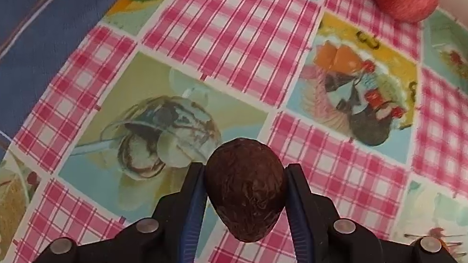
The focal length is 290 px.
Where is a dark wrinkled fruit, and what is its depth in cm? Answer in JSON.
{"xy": [246, 180], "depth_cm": 10.2}
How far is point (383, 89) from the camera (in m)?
0.240
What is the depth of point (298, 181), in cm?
10.4
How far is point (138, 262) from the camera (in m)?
0.062
